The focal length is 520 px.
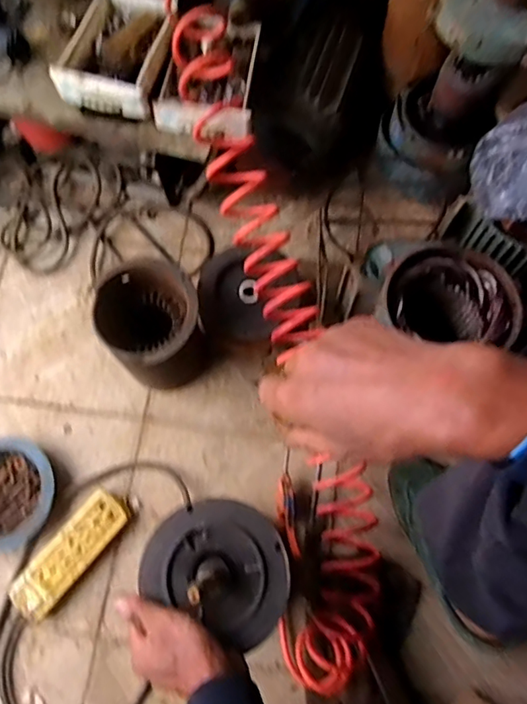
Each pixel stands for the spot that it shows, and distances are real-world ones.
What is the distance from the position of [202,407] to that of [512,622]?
48.7 centimetres

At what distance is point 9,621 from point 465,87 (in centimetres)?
102.1

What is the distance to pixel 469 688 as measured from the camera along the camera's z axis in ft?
2.329

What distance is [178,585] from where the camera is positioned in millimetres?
522

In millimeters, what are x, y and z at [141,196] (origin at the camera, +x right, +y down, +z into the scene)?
(-224, -285, 949)

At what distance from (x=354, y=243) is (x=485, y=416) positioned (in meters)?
0.702

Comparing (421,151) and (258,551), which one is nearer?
(258,551)

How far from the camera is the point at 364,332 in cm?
32.0

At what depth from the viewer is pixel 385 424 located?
28.4cm

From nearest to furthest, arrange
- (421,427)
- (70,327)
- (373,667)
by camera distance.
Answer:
(421,427)
(373,667)
(70,327)

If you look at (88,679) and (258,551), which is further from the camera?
(88,679)

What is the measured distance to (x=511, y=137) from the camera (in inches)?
29.06

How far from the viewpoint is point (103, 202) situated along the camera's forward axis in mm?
952

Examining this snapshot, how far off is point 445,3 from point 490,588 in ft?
2.276

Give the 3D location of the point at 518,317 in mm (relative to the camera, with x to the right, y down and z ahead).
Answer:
(312, -42, 650)

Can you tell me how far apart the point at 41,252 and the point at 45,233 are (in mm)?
35

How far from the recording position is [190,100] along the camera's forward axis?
69.1 centimetres

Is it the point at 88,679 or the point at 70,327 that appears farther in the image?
the point at 70,327

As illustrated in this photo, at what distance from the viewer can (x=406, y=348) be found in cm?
30.2

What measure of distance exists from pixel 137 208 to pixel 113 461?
448 millimetres

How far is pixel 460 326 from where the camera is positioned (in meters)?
0.757

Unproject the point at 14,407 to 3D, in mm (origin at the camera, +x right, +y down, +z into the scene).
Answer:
(-404, 90, 840)

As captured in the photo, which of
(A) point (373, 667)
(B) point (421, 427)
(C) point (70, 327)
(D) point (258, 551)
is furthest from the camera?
(C) point (70, 327)
